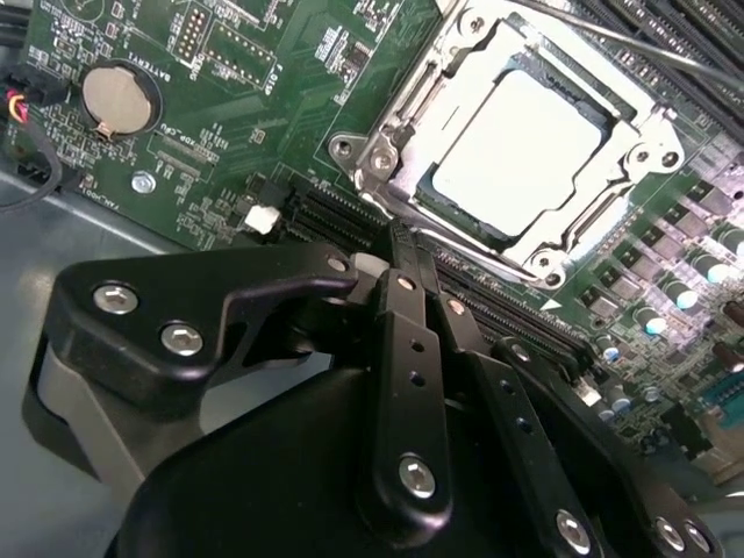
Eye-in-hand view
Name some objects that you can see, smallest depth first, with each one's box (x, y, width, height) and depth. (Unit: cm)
1. silver screw: [399, 457, 37, 43]; 6.2 cm
2. silver screw: [556, 509, 35, 47]; 6.5 cm
3. silver screw: [162, 324, 41, 33]; 6.9 cm
4. silver screw: [93, 285, 45, 30]; 7.0 cm
5. silver screw: [656, 517, 29, 35]; 7.7 cm
6. silver screw: [685, 522, 28, 31]; 8.0 cm
7. green computer motherboard: [24, 0, 720, 480]; 14.2 cm
8. silver screw: [131, 171, 26, 23]; 15.5 cm
9. silver cylindrical capacitor: [720, 229, 24, 29]; 16.3 cm
10. silver cylindrical capacitor: [693, 255, 38, 29]; 16.6 cm
11. silver cylindrical capacitor: [664, 280, 35, 30]; 17.2 cm
12. silver cylindrical capacitor: [635, 307, 32, 28]; 17.9 cm
13. silver cylindrical capacitor: [595, 335, 26, 28]; 18.6 cm
14. silver cylindrical capacitor: [713, 342, 31, 31]; 18.6 cm
15. silver cylindrical capacitor: [606, 385, 25, 28]; 20.1 cm

